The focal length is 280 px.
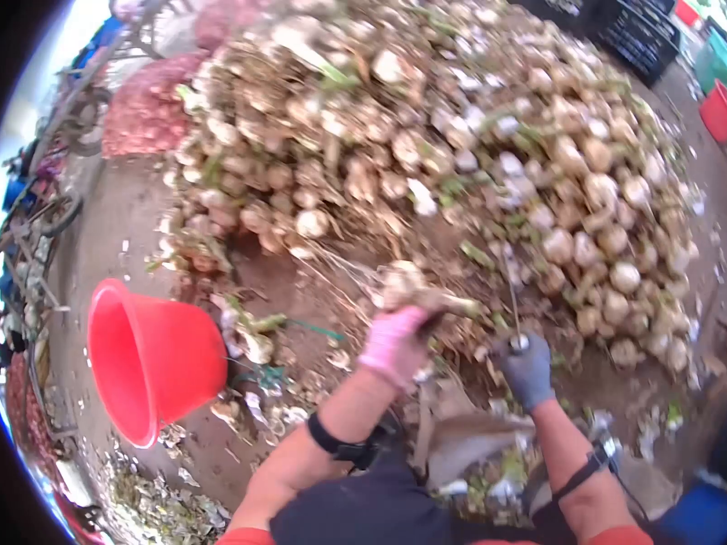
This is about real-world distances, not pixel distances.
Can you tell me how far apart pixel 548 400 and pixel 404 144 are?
0.45 meters

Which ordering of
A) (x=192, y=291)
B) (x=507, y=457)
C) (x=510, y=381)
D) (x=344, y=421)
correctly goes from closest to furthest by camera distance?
(x=344, y=421) < (x=510, y=381) < (x=507, y=457) < (x=192, y=291)

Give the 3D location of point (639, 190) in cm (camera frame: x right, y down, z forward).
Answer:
(44.0, -13.4, 26.6)

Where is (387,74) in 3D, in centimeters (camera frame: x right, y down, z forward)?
(2.8, -32.3, 37.2)

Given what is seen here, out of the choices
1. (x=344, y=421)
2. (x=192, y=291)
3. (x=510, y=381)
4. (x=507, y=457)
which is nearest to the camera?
(x=344, y=421)

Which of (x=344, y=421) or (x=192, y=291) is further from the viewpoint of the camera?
(x=192, y=291)

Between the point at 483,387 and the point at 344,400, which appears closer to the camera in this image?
the point at 344,400

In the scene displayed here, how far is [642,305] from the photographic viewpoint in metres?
0.29

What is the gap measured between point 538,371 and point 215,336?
579mm

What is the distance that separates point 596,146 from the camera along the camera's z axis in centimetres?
30.2

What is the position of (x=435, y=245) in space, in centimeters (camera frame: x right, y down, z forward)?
(12.7, -4.8, 48.1)

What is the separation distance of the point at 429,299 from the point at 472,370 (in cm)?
22.1

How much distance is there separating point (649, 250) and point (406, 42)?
601 mm

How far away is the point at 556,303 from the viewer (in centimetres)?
40.8

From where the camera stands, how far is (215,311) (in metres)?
0.57

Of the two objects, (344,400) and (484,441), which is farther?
(484,441)

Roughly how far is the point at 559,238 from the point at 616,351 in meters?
0.26

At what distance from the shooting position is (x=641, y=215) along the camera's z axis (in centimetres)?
27.8

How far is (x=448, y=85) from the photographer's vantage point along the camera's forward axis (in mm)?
491

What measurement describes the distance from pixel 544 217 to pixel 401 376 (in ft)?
1.21

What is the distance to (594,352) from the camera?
1.263 feet

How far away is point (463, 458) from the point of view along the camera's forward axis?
0.40 m

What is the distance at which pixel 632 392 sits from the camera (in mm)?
345
